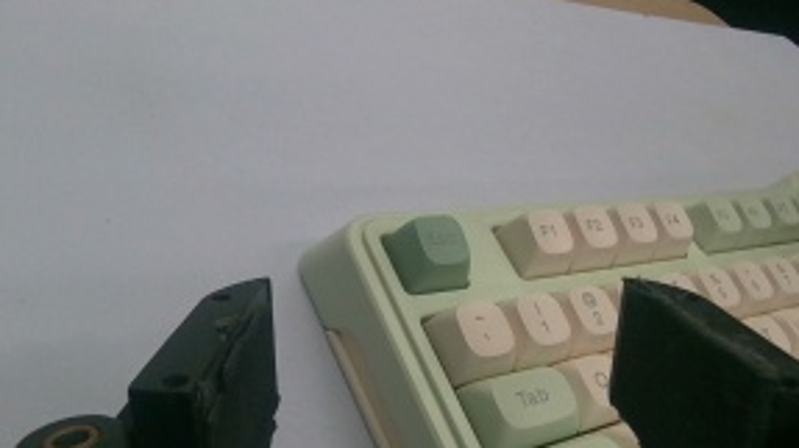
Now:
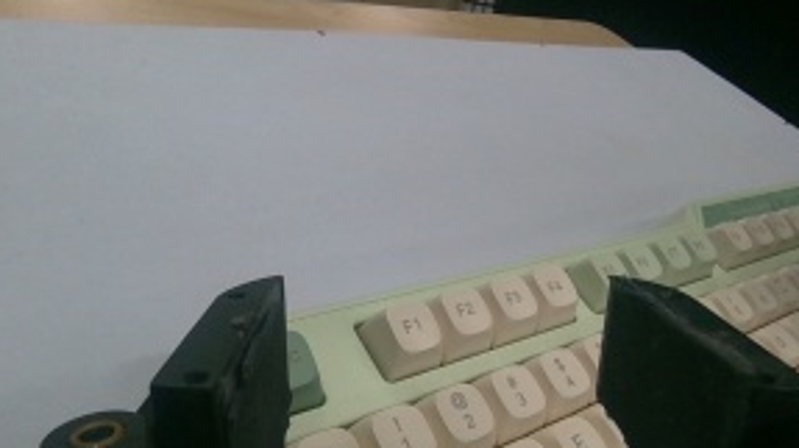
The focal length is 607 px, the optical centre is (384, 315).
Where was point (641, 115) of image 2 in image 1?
[742, 92]
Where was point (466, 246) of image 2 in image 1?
[573, 188]
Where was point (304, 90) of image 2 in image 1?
[423, 30]
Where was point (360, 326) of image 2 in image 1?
[497, 230]
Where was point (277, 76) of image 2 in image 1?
[397, 15]
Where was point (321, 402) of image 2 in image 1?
[465, 285]
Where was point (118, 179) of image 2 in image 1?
[261, 88]
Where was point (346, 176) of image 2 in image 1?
[463, 112]
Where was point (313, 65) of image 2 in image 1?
[430, 8]
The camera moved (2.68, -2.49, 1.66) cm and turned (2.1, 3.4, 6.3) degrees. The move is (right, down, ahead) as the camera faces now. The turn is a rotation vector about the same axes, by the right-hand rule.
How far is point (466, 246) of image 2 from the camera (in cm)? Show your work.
Match in image 1: (573, 188)
Lens distortion: small
Corrected for the turn = (573, 188) rotated by (-2.1, -3.4, -6.3) degrees = (520, 195)
Shift in x = 520 − 466 = 54 px
Pixels from centre = 520 − 384 = 136 px
Depth = (focal length × move right − pixels from centre × move ahead) ÷ shift = (607 × 2.68 − 136 × 1.66) ÷ 54 = (1626.76 − 225.76) ÷ 54 = 1401 ÷ 54 = 25.9 cm
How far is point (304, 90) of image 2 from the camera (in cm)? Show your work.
Match in image 1: (423, 30)
Lens distortion: small
Corrected for the turn = (423, 30) rotated by (-2.1, -3.4, -6.3) degrees = (357, 56)
Shift in x = 357 − 304 = 53 px
Pixels from centre = 357 − 384 = -27 px
Depth = (focal length × move right − pixels from centre × move ahead) ÷ shift = (607 × 2.68 − (-27) × 1.66) ÷ 53 = (1626.76 − (-44.82)) ÷ 53 = 1671.58 ÷ 53 = 31.5 cm
